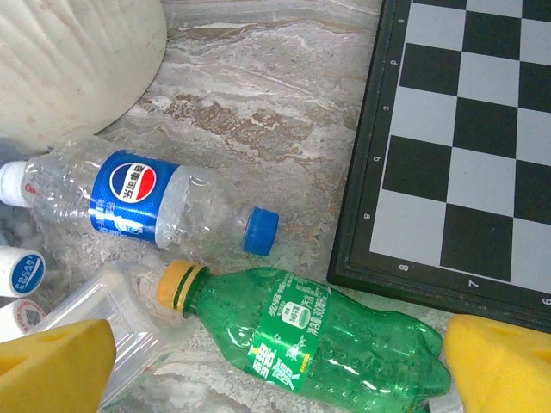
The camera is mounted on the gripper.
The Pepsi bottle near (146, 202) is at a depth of 0.196 m.
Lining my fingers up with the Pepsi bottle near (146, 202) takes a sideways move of 0.077 m to the left.
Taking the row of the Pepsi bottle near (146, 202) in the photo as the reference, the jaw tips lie below it.
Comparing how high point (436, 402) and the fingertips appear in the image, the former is lower.
